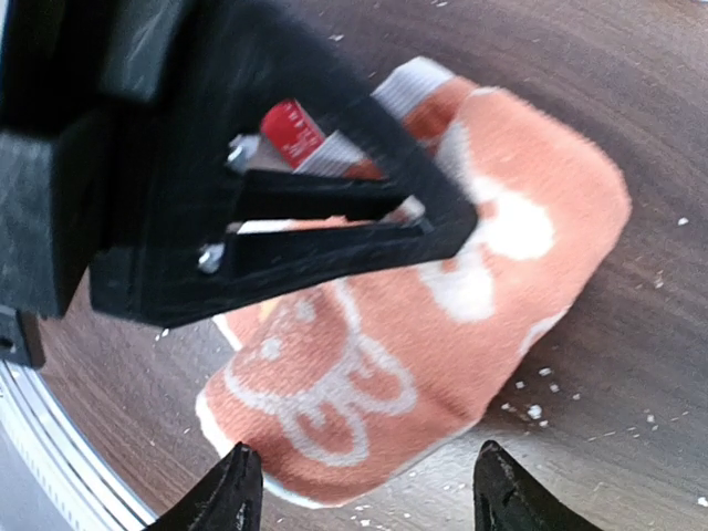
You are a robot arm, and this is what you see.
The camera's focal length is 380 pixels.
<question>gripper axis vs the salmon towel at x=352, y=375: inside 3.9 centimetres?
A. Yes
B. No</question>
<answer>A. Yes</answer>
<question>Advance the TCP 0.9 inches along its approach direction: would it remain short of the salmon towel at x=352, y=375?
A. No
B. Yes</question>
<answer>A. No</answer>
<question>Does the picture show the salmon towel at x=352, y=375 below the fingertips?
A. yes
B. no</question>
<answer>B. no</answer>
